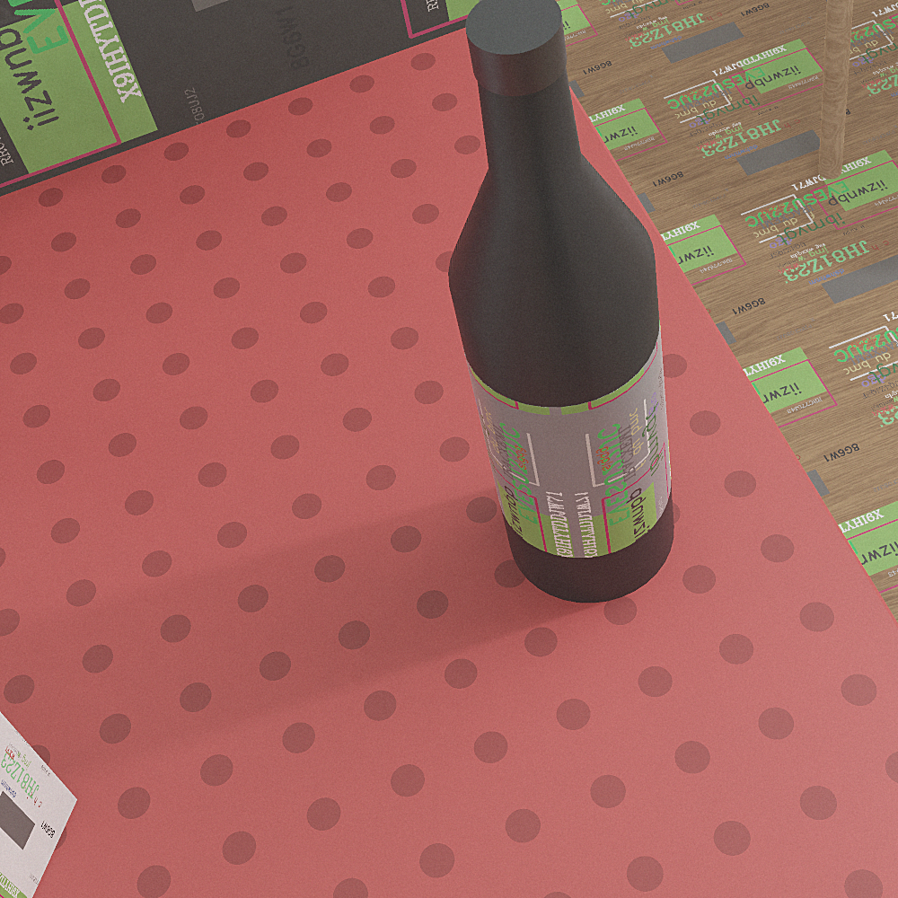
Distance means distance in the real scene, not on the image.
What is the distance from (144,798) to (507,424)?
0.24m

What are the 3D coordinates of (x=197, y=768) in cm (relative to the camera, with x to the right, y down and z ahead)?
(-11.0, 13.9, 70.2)

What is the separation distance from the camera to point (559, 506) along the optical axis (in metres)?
0.65

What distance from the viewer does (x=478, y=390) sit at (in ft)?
2.04

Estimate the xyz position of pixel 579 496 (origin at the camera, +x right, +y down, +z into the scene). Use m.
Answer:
(0.053, 0.019, 0.647)

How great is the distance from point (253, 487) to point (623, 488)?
212 mm

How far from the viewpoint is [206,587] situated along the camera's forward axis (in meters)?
0.76

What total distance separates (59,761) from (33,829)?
0.160 ft

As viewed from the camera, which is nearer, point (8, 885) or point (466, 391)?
point (8, 885)

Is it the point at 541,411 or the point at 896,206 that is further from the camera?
the point at 896,206

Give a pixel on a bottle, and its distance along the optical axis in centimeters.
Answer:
[560,327], 56.3 centimeters

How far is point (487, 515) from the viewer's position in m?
0.75

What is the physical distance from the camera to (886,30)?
2.09 m

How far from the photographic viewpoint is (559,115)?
51.4 centimetres

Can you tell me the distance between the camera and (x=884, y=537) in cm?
166.9

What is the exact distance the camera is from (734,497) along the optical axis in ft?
2.42

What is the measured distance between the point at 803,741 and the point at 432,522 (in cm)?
19.8

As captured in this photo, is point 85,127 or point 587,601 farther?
point 85,127
